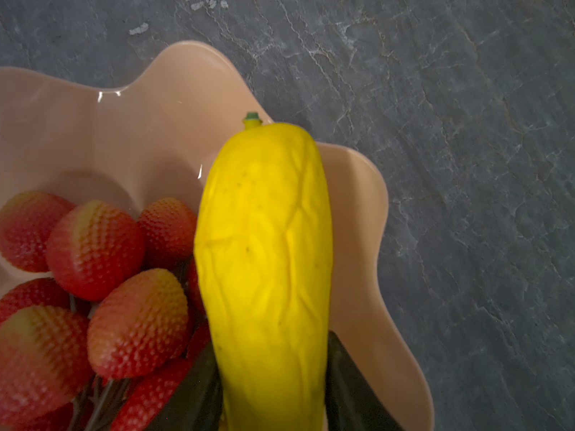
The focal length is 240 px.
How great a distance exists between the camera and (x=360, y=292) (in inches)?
4.96

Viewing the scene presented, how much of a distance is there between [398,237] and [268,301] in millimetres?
145

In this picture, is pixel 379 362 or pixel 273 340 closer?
pixel 273 340

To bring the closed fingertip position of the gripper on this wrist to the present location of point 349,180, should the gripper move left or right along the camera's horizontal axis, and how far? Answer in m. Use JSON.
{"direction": "right", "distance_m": 0.036}

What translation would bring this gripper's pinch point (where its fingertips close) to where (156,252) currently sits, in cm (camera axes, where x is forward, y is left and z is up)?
(2.2, 5.8, 3.0)

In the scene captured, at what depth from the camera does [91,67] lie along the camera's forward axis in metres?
0.170

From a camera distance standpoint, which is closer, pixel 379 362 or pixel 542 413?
pixel 379 362

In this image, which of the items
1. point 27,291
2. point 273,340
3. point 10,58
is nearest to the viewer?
point 273,340

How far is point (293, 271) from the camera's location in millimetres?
64

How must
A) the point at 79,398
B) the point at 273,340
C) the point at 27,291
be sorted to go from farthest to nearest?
the point at 27,291
the point at 79,398
the point at 273,340

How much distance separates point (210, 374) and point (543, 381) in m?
0.233

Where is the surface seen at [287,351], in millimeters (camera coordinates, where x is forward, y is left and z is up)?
(65, 0, -34)

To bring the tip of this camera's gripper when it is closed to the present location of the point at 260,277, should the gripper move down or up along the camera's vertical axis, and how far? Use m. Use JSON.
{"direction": "up", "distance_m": 0.033}

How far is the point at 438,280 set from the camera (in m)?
0.180

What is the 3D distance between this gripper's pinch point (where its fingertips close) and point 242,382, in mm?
29

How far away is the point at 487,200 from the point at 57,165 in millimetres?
284

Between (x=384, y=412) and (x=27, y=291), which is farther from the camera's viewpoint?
(x=27, y=291)

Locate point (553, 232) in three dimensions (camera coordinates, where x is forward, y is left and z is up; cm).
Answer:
(19.2, -19.5, -1.2)

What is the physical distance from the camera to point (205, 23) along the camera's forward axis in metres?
0.182

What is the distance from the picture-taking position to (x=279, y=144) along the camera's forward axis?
0.227 feet

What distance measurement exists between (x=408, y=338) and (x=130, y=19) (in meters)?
0.303

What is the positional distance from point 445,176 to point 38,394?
0.803 feet

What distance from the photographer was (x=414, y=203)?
18.4 cm

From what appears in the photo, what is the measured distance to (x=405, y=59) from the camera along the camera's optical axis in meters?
0.194

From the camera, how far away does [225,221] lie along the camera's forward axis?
0.213 feet

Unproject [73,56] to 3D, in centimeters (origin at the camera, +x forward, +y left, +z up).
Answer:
(17.0, 16.3, 11.3)
